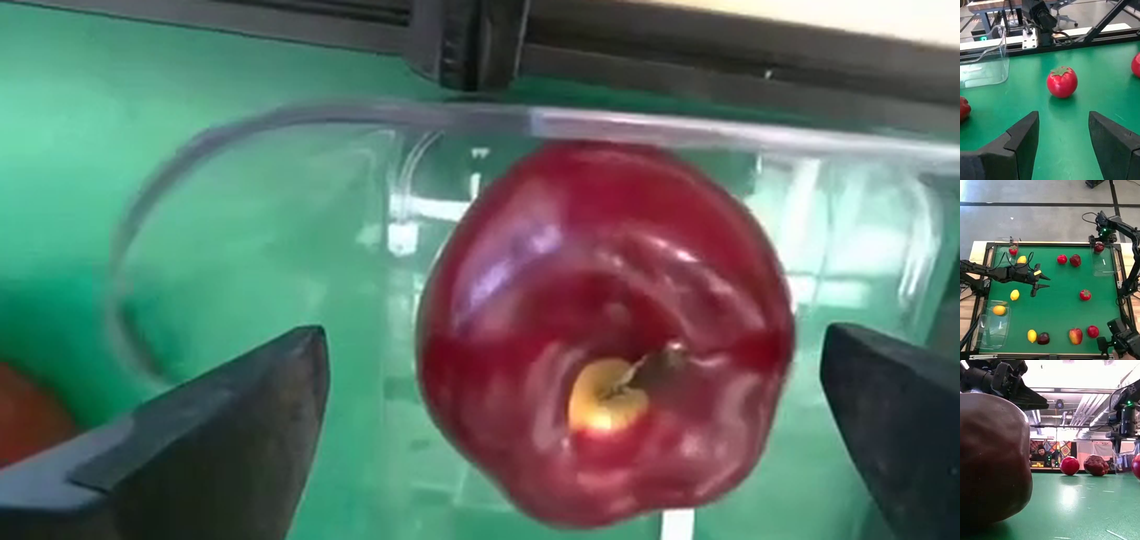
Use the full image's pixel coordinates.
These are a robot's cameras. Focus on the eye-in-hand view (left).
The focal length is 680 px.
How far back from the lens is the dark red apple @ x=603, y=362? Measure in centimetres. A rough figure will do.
Maybe 11 cm.

